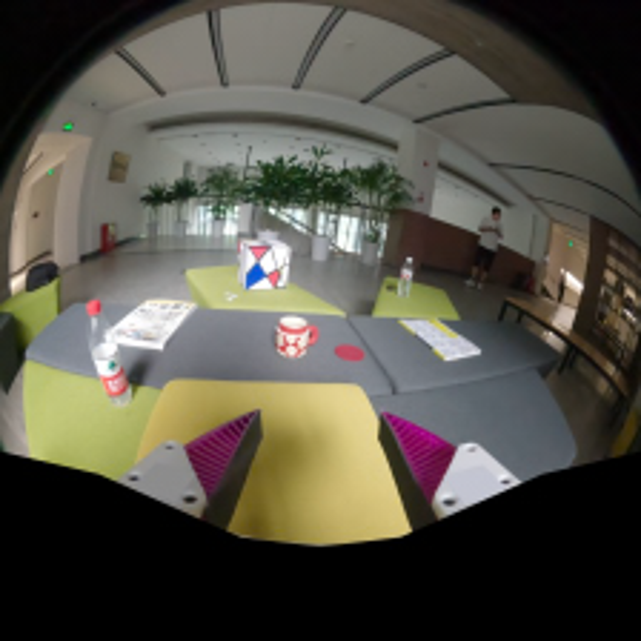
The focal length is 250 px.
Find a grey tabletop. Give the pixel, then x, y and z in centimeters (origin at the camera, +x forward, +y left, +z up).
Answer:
(230, 367), at (60.4, 23.1, -12.3)

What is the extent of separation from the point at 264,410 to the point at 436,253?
17.377ft

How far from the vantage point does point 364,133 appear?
4538 millimetres

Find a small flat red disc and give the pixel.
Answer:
(350, 353)

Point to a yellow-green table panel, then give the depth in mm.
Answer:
(316, 473), 337 mm

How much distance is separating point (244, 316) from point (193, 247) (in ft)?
13.179

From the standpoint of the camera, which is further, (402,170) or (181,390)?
(402,170)

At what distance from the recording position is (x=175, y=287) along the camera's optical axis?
2.180 m

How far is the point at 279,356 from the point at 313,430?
305 millimetres

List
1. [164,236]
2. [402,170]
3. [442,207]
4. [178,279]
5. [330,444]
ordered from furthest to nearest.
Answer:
[442,207], [164,236], [402,170], [178,279], [330,444]

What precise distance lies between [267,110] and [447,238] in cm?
466.3

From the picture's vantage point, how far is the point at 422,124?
10.804ft

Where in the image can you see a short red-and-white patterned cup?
(293, 336)

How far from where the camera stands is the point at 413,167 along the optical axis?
12.394 ft

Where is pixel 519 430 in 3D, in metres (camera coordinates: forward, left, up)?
(0.459, -0.542, -0.304)

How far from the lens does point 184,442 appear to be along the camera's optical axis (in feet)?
1.114

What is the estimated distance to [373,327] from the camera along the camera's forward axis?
96.2 centimetres

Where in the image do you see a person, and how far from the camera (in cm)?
(490,241), 413.2 cm

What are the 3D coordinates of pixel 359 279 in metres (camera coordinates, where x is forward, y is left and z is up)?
(3.371, -0.522, 0.555)

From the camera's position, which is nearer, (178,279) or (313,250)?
(178,279)

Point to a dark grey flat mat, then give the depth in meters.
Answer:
[224, 344], 0.698 meters

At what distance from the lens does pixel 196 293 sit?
1.165 metres

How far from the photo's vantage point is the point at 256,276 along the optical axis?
1.114 m
